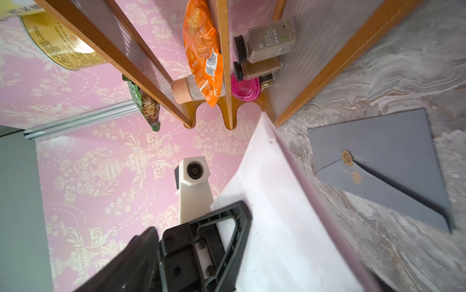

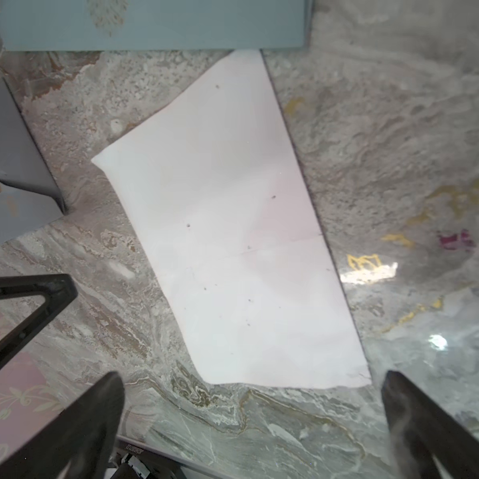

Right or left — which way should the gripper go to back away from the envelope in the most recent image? Right.
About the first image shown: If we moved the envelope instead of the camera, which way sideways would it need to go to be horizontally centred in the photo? Left.
